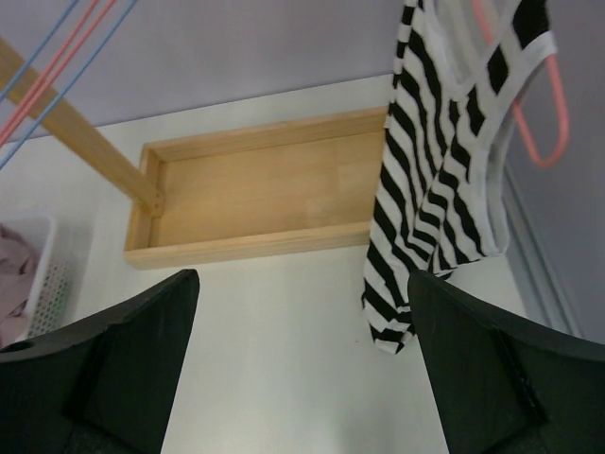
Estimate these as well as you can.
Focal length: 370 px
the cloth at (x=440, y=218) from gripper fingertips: 261 mm
